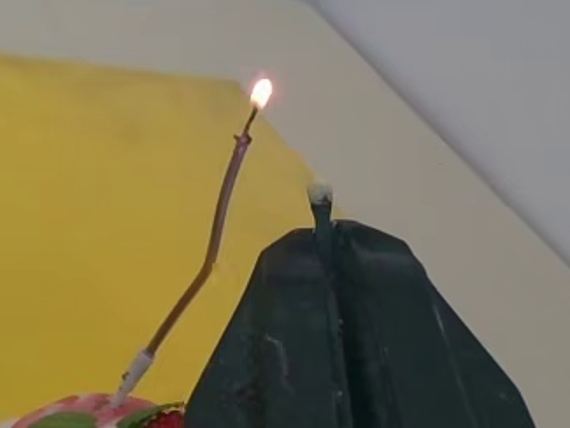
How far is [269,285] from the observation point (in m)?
0.077

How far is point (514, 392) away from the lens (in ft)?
0.222

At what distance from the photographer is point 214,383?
0.219 ft

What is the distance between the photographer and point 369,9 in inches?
32.61

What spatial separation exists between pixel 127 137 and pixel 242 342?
15.81 inches

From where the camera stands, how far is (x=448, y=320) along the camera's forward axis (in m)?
0.074

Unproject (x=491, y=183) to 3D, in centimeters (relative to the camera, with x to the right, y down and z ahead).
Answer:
(21.6, -3.3, 71.9)

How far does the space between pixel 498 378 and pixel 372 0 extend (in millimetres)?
809

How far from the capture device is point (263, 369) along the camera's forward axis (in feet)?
0.219

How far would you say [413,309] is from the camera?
7.5cm

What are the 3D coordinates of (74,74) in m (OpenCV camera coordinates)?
(-0.151, -0.100, 0.482)

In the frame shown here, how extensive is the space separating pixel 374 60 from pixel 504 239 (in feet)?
0.980

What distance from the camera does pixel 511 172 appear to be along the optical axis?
2.312 feet

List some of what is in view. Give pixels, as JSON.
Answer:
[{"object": "match", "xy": [318, 193]}, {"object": "small flame", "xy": [260, 92]}]
